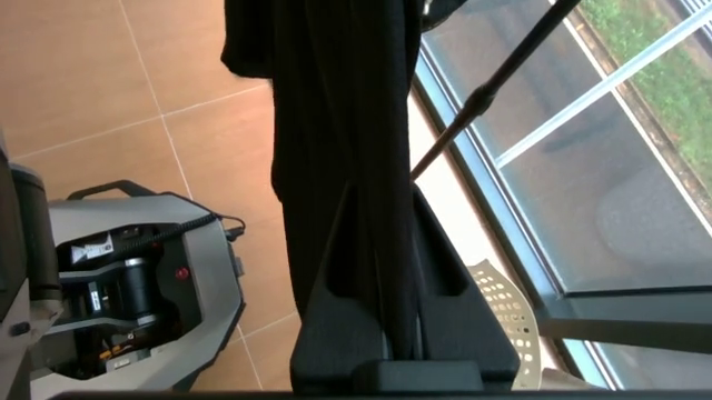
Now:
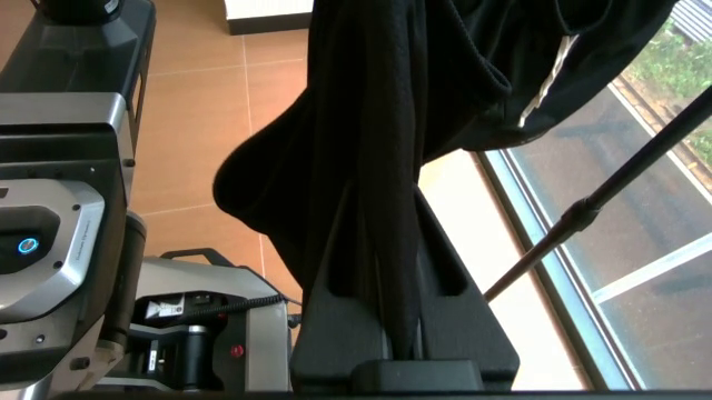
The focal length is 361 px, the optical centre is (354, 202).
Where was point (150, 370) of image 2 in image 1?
[96, 310]
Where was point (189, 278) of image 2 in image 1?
[109, 215]
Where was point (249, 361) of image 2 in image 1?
[197, 280]
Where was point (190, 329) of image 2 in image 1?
[127, 263]
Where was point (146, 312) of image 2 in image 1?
[71, 258]
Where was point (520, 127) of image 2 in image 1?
[425, 14]
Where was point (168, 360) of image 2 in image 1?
[112, 296]
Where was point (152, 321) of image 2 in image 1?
[82, 265]
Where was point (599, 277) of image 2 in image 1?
[499, 145]
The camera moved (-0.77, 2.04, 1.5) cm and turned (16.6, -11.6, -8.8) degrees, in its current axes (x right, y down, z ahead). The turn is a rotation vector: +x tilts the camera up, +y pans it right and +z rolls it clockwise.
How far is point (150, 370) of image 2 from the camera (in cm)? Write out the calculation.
Same point in image 1: (96, 310)
Lens distortion: small
Corrected for the turn = (96, 310) rotated by (-16.6, 11.6, 8.8) degrees = (151, 378)
Parallax in y = 378 - 370 = 8 px, too small to triangulate
Depth by eye: about 81.5 cm
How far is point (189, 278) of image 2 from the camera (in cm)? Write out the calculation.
Same point in image 1: (109, 215)
Lens distortion: small
Corrected for the turn = (109, 215) rotated by (-16.6, 11.6, 8.8) degrees = (191, 286)
Parallax in y = 286 - 278 = 8 px, too small to triangulate
Depth by eye: about 95.1 cm
